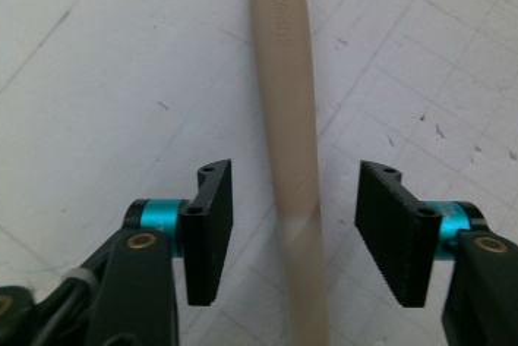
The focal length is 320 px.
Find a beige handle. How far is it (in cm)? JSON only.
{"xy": [281, 25], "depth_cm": 12.4}
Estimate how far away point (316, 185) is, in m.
0.11
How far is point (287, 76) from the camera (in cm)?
12.1
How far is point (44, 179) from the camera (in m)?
0.13
